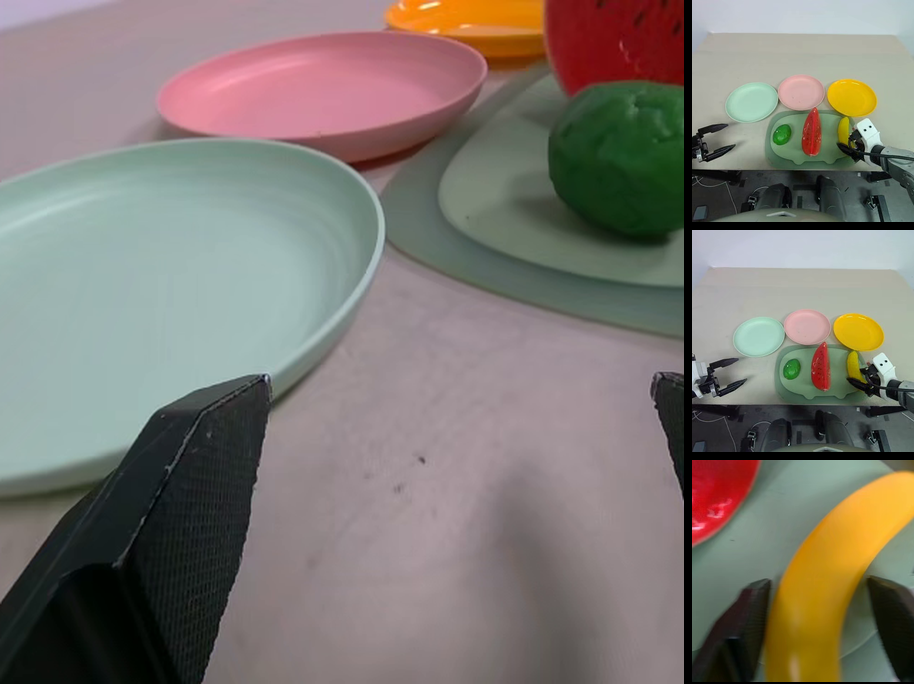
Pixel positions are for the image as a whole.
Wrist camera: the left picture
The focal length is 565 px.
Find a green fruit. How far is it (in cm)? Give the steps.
Pixel: (640, 156)
Edge pixels: (641, 81), (641, 240)
Apparent size = 240 - 81 = 159 px
Actual size ≈ 5.4 cm
Depth = focal length × actual size / apparent size = 565 × 5.4 / 159 = 19.2 cm
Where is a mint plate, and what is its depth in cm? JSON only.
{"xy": [128, 285], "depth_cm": 21.3}
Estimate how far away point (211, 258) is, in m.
0.223
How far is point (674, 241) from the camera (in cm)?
21.1
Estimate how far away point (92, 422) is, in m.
0.160
